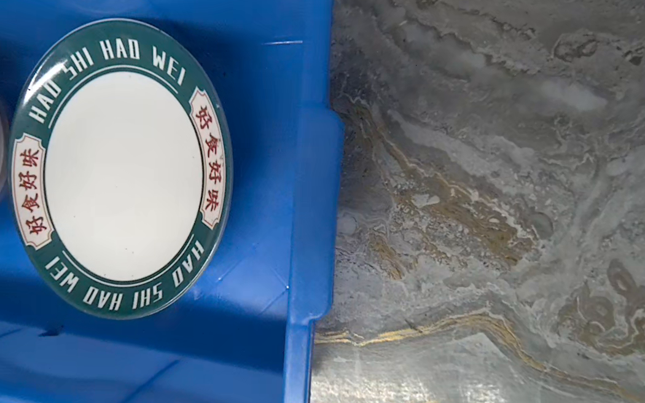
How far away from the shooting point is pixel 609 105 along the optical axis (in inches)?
10.48

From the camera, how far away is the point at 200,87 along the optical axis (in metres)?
0.238

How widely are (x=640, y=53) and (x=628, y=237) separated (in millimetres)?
95

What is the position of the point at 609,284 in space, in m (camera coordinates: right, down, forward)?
(0.158, 0.045, 0.264)

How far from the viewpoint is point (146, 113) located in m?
0.258

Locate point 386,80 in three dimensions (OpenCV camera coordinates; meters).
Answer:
(0.038, -0.073, 0.283)

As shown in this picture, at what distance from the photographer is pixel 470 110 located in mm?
276

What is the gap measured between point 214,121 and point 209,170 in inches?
1.07

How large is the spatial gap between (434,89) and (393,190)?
0.064m

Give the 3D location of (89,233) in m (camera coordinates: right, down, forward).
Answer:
(-0.166, 0.021, 0.269)

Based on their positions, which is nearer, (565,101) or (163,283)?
(163,283)

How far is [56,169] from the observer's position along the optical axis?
0.274 m

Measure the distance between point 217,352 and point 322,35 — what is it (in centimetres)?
21.5

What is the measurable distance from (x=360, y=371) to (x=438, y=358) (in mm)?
50

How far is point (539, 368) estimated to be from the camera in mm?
267

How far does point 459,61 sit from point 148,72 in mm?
195

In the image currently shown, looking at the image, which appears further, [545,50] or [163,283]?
[545,50]

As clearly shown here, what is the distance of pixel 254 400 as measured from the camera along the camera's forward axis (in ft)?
0.803

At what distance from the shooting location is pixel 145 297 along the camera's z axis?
25.0 centimetres

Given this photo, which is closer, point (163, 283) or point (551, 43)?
point (163, 283)

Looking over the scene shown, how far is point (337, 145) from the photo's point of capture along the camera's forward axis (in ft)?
0.637
